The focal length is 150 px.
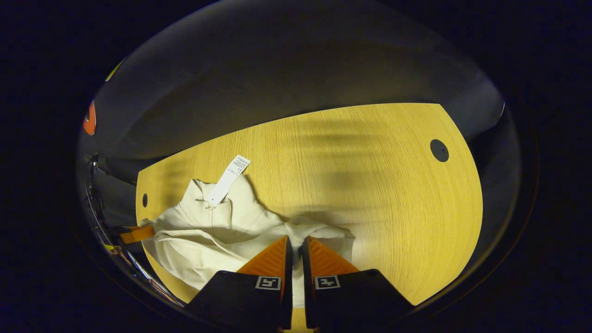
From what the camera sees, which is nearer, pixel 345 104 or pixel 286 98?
pixel 286 98

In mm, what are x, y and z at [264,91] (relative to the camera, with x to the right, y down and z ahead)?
(-55, -153, 217)

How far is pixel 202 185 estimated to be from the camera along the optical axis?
27.4cm

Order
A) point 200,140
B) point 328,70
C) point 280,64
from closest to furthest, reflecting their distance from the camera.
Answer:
point 280,64 → point 328,70 → point 200,140

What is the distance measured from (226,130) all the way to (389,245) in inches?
16.58

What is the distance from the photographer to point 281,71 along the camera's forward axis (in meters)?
0.177

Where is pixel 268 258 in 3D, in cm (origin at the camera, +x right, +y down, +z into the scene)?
(-2.1, 7.6, 9.3)

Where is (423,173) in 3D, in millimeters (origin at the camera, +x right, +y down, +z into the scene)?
(235, 6, 202)

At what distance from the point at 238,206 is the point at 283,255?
17.0 cm

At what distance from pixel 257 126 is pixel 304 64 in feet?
0.622

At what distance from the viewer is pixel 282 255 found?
9.9cm

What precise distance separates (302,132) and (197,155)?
0.279m

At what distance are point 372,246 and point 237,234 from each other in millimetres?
227

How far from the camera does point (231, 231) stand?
229 mm

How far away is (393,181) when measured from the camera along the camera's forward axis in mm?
213

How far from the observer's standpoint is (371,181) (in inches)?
8.78

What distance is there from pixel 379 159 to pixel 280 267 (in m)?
0.238

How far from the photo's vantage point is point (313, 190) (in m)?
0.239

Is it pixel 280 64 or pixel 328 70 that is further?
pixel 328 70

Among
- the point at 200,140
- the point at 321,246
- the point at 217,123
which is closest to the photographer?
the point at 321,246

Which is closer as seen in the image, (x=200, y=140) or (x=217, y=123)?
(x=217, y=123)

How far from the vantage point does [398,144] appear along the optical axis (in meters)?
0.234

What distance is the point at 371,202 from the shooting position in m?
0.211
